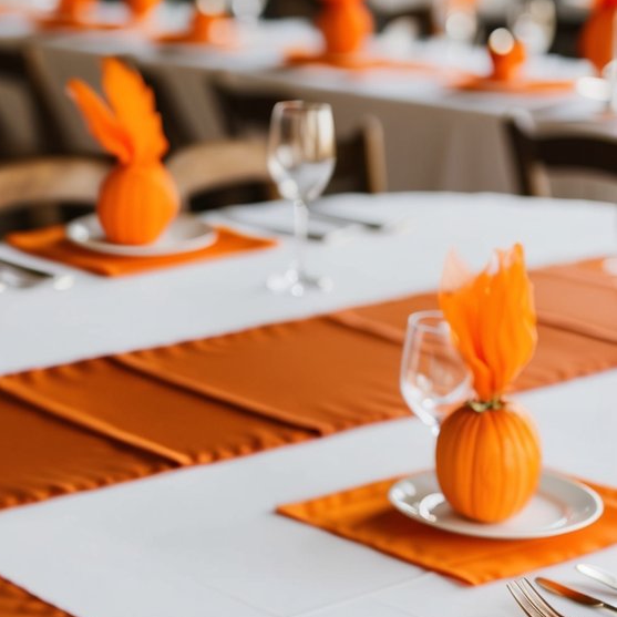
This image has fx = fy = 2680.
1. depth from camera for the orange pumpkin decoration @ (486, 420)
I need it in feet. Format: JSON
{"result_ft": 7.6}
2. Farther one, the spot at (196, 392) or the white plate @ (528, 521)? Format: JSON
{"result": "spot at (196, 392)"}
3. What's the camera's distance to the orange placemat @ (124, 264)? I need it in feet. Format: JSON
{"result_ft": 10.5}
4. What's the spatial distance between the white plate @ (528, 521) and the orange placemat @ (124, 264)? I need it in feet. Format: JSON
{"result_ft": 3.2}
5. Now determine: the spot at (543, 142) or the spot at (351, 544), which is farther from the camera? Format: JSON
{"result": "spot at (543, 142)"}
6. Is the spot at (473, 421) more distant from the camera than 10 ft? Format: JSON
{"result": false}
